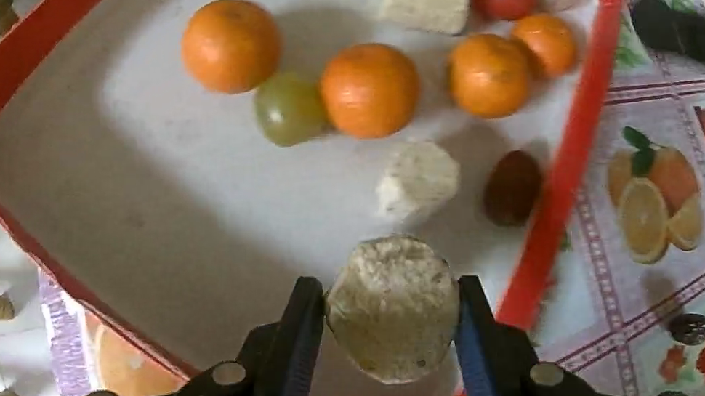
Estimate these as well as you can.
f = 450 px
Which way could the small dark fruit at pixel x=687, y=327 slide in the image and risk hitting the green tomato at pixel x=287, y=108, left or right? left
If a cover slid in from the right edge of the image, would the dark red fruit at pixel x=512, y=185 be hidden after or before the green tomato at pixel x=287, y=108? before
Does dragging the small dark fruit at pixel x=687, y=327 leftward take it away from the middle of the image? no
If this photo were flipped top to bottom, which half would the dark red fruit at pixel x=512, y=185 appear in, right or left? right
